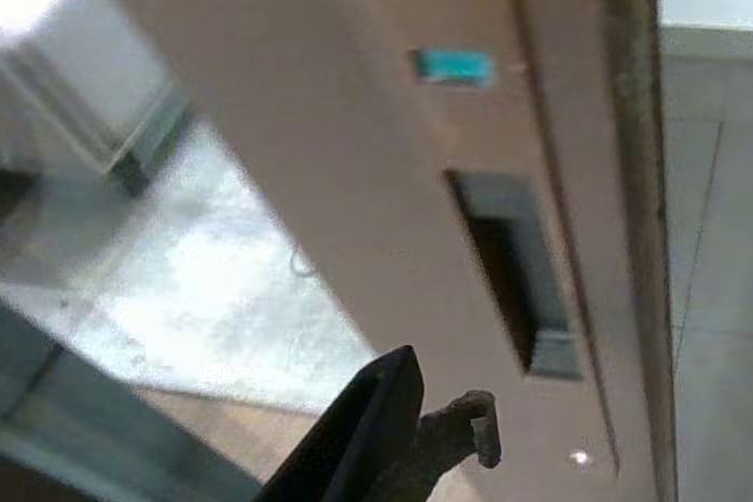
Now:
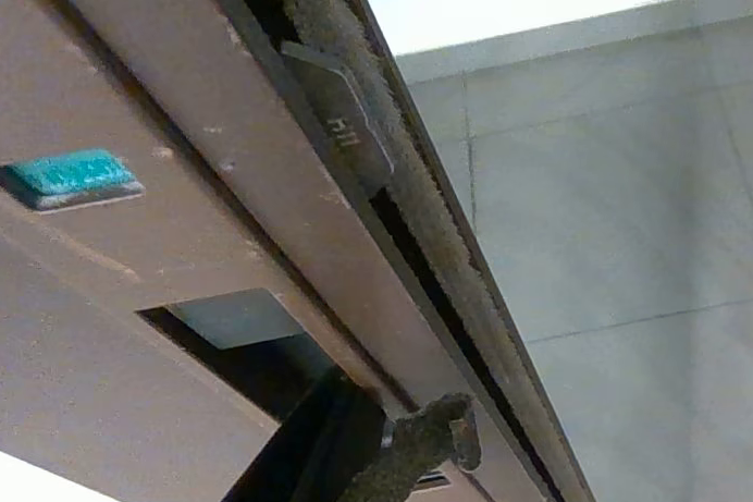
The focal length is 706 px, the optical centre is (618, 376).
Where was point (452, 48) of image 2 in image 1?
[728, 33]
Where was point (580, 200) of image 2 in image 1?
out of view
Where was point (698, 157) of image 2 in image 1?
out of view
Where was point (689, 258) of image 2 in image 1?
out of view
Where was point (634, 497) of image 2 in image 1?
out of view
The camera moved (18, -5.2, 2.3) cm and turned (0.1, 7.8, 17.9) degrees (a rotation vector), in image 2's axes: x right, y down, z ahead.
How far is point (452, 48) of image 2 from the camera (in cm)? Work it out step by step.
In image 1: (728, 33)
Lens distortion: small
Without the rotation = (728, 33) rotated by (-0.1, -7.8, -17.9) degrees = (523, 33)
Disparity in x = 523 - 452 = 71 px
Pixels from centre = 523 - 618 = -95 px
Depth = (focal length · move right - pixels from centre · move ahead) / disparity = (706 · 18 - (-95) · 2.3) / 71 = (12708 - (-218.5)) / 71 = 12926.5 / 71 = 182.1 cm
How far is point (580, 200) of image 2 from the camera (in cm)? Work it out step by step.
In image 1: out of view, so can't triangulate
Depth ≈ 159.7 cm
